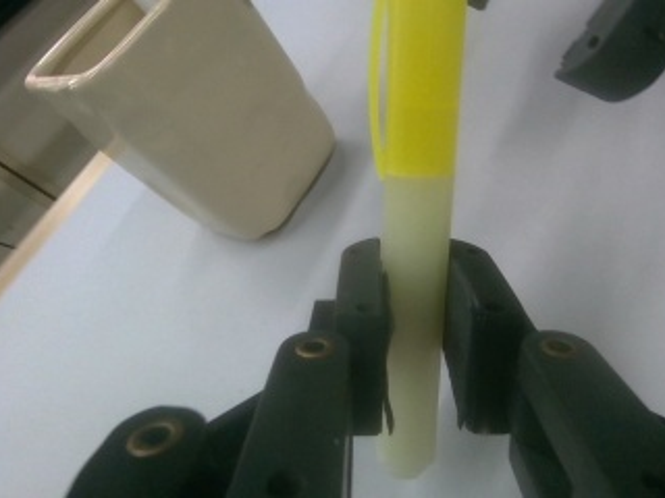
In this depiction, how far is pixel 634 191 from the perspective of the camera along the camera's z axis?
0.15 meters

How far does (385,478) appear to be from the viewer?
14.2 centimetres

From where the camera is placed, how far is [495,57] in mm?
231

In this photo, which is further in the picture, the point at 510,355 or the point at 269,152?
the point at 269,152

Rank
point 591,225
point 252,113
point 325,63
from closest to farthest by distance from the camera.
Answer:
point 591,225, point 252,113, point 325,63

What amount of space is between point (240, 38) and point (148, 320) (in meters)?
0.15

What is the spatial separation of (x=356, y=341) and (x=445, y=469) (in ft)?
0.29

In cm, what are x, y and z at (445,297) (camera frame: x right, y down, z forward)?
(2.4, 1.0, 9.5)

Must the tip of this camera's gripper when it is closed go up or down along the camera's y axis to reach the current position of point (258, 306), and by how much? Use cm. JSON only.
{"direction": "down", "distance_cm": 2.0}

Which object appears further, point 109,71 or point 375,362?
point 109,71

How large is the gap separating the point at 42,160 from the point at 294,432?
156.3cm

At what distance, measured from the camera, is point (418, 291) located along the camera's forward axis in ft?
0.30

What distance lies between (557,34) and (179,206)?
21.1cm

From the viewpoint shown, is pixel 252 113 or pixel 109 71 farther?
pixel 252 113

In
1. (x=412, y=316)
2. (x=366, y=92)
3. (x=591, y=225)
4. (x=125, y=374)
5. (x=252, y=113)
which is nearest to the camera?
(x=412, y=316)

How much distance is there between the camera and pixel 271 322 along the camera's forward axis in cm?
20.8

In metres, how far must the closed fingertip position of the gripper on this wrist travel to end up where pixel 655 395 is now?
0.08

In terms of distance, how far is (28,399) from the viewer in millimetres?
266

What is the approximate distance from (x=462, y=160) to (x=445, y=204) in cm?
12.7

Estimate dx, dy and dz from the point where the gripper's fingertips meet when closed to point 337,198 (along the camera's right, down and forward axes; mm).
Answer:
(-16, -34, 119)

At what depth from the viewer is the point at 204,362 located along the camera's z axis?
0.21m

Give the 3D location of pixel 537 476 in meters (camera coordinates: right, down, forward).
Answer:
(0.031, 0.035, 0.066)

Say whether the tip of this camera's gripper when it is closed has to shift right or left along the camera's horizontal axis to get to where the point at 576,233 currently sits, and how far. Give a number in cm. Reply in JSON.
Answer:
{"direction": "right", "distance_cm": 7.1}

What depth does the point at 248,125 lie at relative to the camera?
0.653 feet

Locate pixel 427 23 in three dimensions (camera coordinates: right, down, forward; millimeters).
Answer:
(16, -38, 74)

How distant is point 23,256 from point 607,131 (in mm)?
465

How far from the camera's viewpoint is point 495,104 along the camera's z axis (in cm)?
21.2
